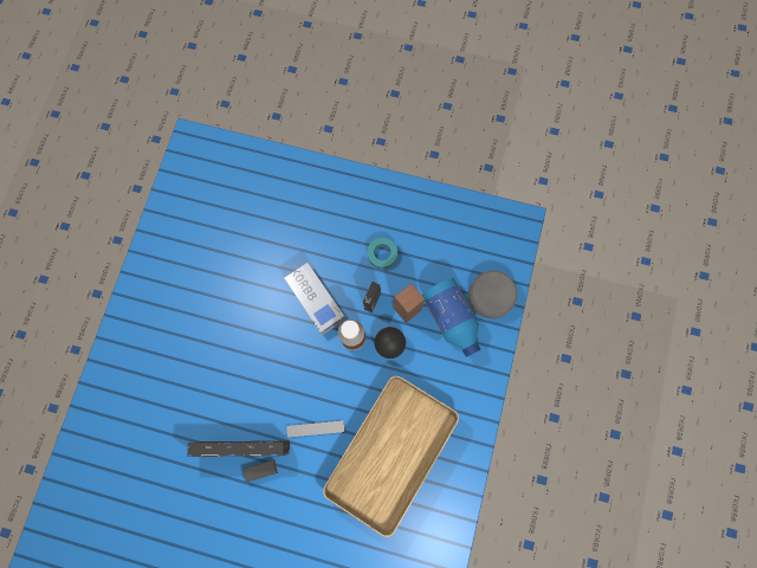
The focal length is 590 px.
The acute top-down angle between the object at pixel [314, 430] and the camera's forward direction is 88°.
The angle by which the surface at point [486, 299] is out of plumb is 90°.
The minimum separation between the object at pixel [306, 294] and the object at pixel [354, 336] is 1.3 cm.
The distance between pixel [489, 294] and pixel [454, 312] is 8.3 cm.
